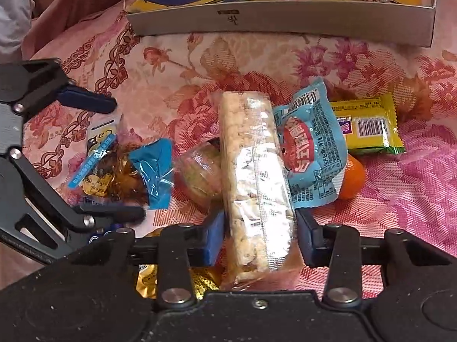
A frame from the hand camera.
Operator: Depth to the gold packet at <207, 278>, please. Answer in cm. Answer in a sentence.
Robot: In this image, the depth of the gold packet at <207, 278> is roughly 14.4 cm.
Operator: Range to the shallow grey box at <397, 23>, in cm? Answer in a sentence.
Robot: The range from the camera to the shallow grey box at <397, 23> is 18.6 cm.
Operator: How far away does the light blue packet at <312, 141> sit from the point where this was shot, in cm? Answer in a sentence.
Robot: Looking through the camera, the light blue packet at <312, 141> is about 17.6 cm away.
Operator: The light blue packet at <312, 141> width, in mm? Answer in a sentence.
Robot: The physical width of the light blue packet at <312, 141> comes out to 40 mm.
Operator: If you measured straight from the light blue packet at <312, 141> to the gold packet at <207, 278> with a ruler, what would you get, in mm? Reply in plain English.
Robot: Straight-line distance, the light blue packet at <312, 141> to the gold packet at <207, 278>: 104 mm.
